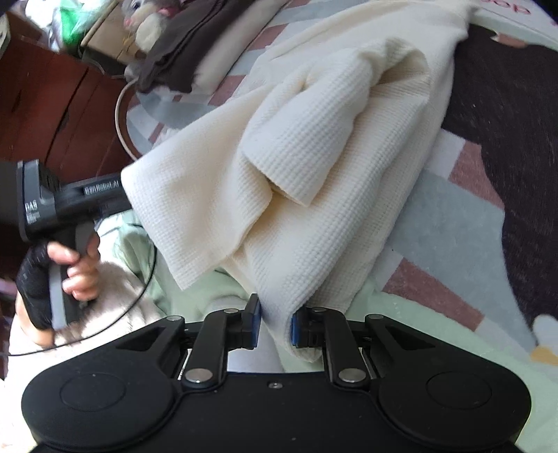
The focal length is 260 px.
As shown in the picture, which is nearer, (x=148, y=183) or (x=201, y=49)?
(x=148, y=183)

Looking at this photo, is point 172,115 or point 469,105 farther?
point 172,115

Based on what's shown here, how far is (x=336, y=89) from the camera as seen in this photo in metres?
0.091

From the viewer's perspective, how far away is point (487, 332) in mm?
105

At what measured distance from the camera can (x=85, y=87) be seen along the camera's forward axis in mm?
478

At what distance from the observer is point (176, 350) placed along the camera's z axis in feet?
0.245

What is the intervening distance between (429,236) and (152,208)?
16.7 centimetres

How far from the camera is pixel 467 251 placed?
4.95 inches

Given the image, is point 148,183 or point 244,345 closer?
point 244,345

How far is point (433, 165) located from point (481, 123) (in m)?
0.056

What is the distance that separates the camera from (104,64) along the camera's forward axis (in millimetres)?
627

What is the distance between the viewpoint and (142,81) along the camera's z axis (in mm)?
382

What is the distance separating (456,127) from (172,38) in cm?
48.3

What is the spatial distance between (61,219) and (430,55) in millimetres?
343

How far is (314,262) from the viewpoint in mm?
108

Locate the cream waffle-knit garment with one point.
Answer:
[307,167]

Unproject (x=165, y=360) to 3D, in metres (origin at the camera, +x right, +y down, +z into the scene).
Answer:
(-0.031, 0.034, 0.064)

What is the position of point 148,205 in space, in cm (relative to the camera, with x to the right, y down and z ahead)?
(-6.9, -2.0, 13.0)
